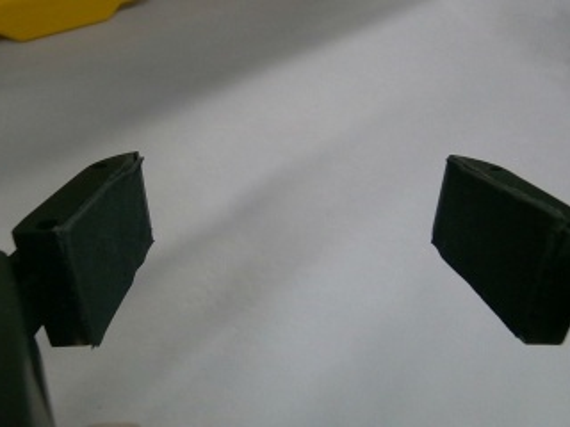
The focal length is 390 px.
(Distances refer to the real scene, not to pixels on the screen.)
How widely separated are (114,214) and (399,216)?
16.0cm

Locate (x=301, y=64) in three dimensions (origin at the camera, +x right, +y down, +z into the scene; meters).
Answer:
(0.011, -0.095, 0.248)

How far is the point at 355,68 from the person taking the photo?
0.260 metres

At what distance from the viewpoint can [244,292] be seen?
0.166m

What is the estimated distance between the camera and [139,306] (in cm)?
15.1

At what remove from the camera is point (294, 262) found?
0.179m

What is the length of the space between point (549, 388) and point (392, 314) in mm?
84

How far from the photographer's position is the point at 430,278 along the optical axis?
7.73 inches

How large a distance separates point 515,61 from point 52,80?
34.1 centimetres

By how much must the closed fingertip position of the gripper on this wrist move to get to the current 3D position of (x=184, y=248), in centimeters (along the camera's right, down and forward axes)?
(-4.5, 2.0, 6.0)

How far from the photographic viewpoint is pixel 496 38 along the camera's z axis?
13.16 inches

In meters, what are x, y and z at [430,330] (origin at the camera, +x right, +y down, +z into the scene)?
(0.068, 0.055, 0.183)

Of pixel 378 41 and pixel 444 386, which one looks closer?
pixel 444 386

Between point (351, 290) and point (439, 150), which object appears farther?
point (439, 150)

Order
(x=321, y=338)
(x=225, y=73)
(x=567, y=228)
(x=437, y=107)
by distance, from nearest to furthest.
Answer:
1. (x=567, y=228)
2. (x=321, y=338)
3. (x=225, y=73)
4. (x=437, y=107)

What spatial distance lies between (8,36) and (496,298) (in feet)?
0.775

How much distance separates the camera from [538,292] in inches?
3.03

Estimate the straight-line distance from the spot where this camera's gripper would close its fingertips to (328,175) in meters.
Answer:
0.105

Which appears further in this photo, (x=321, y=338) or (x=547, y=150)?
(x=547, y=150)

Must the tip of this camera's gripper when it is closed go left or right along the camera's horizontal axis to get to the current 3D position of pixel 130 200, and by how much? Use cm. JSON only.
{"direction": "left", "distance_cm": 3.8}

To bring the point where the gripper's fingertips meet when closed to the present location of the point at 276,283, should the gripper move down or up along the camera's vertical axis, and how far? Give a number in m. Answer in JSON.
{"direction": "down", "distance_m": 0.036}

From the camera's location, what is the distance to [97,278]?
78mm

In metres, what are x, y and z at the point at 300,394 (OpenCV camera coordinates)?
(0.006, 0.072, 0.153)

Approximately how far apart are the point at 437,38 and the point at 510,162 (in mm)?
119

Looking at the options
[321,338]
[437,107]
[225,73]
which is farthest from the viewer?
[437,107]

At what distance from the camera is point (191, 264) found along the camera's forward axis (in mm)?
165
